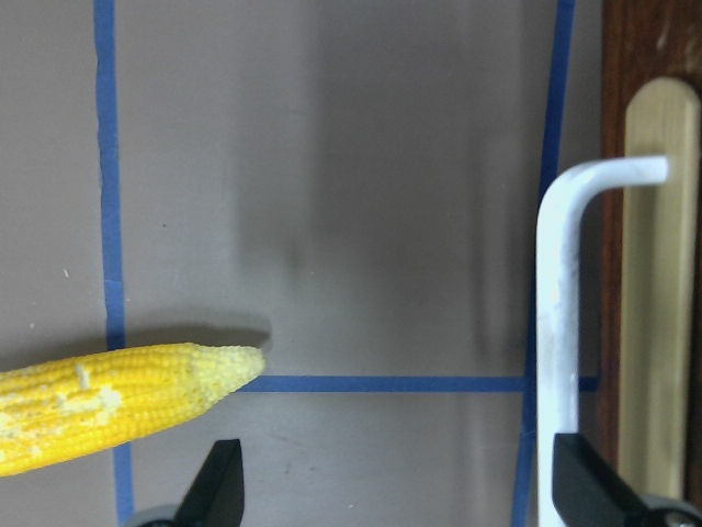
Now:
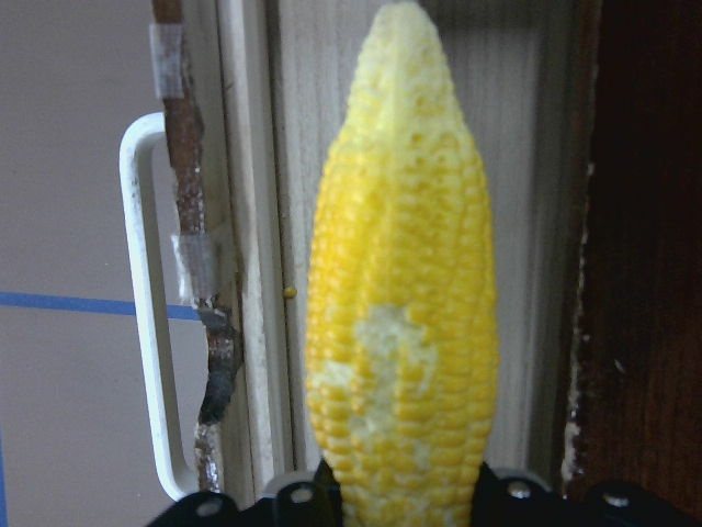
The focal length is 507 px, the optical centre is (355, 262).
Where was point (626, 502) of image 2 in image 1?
on the gripper
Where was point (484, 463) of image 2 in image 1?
on the gripper
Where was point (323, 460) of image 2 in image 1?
on the gripper
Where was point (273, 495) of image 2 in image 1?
on the gripper
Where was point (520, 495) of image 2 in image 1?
on the gripper
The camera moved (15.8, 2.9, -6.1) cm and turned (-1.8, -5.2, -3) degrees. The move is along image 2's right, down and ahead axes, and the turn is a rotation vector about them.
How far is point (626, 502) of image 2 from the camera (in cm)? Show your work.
Match in image 1: it moves with the camera, so can't triangulate
Depth ≈ 10.4 cm
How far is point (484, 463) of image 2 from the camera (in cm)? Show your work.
Match in image 1: it moves with the camera, so can't triangulate
Depth ≈ 12.3 cm
